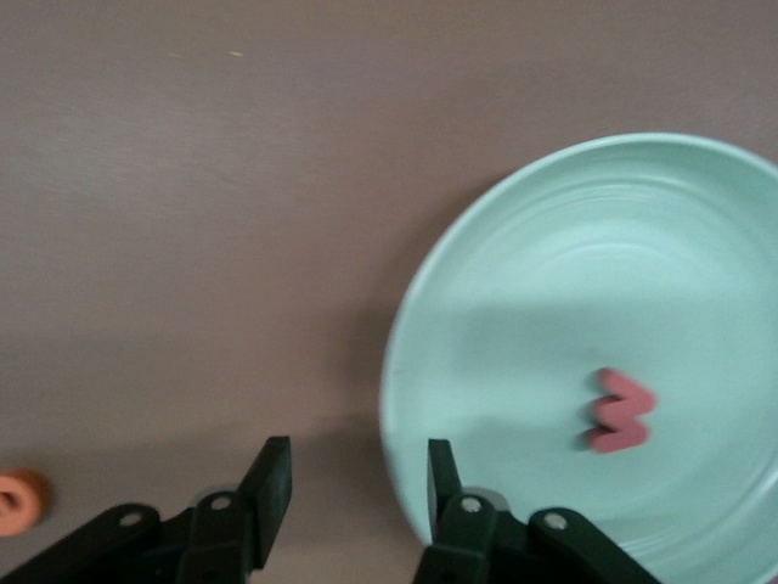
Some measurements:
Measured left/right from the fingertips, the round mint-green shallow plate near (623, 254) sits eleven centimetres to the right.
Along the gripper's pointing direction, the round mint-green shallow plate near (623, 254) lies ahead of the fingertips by four centimetres.
